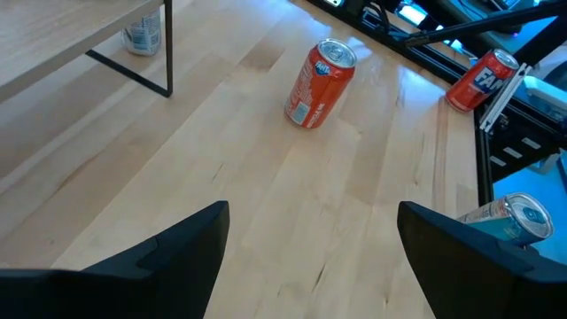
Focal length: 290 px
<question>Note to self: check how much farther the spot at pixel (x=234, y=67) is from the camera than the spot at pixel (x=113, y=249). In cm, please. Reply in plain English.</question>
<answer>Close to 18.5 cm.</answer>
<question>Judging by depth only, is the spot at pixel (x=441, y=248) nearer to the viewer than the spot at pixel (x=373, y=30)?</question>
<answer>Yes.</answer>
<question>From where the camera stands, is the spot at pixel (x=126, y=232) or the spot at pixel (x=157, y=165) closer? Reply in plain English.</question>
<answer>The spot at pixel (x=126, y=232) is closer to the camera.</answer>
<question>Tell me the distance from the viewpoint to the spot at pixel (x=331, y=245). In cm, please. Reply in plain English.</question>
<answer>That's 35.7 cm.</answer>
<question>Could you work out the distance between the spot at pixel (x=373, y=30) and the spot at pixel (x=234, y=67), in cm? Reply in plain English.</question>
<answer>~37.4 cm</answer>
